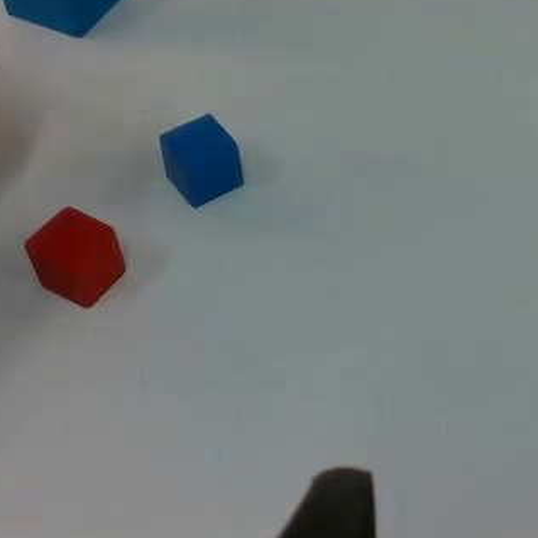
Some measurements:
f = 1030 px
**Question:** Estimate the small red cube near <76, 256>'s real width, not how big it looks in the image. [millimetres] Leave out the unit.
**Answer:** 40

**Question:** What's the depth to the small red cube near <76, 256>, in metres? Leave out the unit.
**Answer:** 0.459

